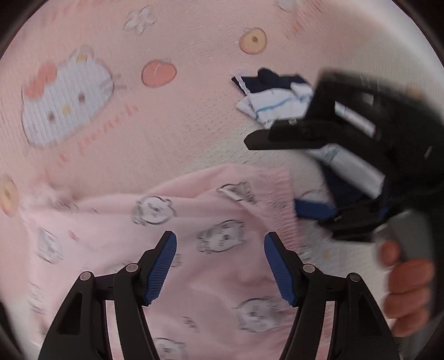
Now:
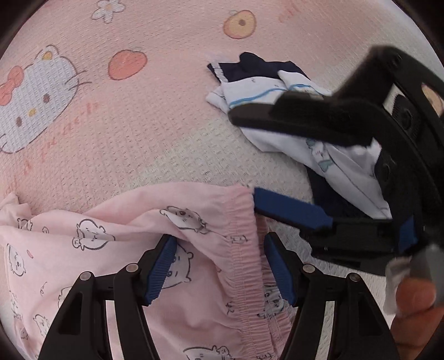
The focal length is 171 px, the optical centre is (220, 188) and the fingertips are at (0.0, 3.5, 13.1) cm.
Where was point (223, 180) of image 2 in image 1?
[261, 165]
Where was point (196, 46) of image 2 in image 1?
[219, 61]
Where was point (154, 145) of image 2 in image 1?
[200, 141]
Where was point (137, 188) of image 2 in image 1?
[191, 172]
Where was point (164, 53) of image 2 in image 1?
[191, 66]
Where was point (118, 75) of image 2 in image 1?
[151, 83]
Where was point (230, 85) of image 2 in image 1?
[254, 96]
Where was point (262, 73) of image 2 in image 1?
[278, 85]
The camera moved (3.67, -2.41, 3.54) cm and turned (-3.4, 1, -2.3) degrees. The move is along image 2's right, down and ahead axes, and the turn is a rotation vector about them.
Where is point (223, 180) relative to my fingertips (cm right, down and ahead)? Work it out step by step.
Match in image 1: (261, 165)
Lens distortion: small
With the camera's turn undone = (261, 165) rotated by (3.4, -1, 2.3) degrees = (259, 156)
Shift in x = 259 - 223 = 36 px
Pixels from centre = 259 - 220 = 39 px
Depth = (focal length * move right - pixels from centre * move ahead) / shift = (171 * 3.67 - 39 * 3.54) / 36 = (627.57 - 138.06) / 36 = 489.51 / 36 = 13.6 cm
Right of the camera = (x - centre x) * depth / focal length = (223 - 220) * 13.6 / 171 = 0.2 cm
Down from the camera = (y - centre y) * depth / focal length = (180 - 188) * 13.6 / 171 = -0.6 cm
Offset = (right, down, depth) - fingertips = (0.2, -0.6, 13.6) - (0.0, 3.5, 13.1) = (0.2, -4.1, 0.5) cm
Between the fingers? no
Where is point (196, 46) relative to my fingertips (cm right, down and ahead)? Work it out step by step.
Match in image 1: (219, 61)
Lens distortion: too large to triangulate
Depth by eye ~ 18.2 cm
Right of the camera ~ -3.4 cm
Down from the camera ~ -20.4 cm
Offset = (right, down, depth) - fingertips = (-3.4, -20.4, 18.2) - (0.0, 3.5, 13.1) = (-3.4, -23.9, 5.1) cm
Between the fingers? no
